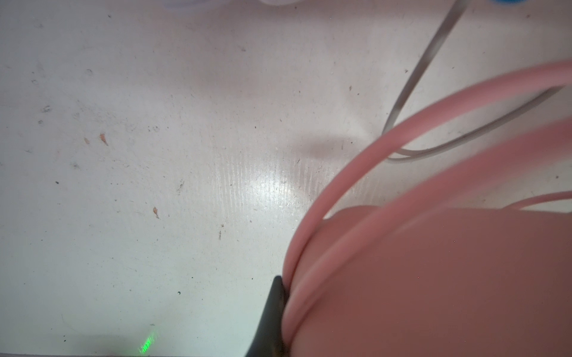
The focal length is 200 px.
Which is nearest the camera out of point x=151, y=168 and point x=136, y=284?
point x=151, y=168

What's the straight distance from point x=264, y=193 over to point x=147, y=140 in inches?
3.7 inches

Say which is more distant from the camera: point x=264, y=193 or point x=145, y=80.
point x=264, y=193

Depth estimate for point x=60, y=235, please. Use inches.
7.1 inches

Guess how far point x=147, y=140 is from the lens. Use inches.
5.7 inches

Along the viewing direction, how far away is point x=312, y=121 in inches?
5.6 inches

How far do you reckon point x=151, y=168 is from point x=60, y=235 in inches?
4.6 inches

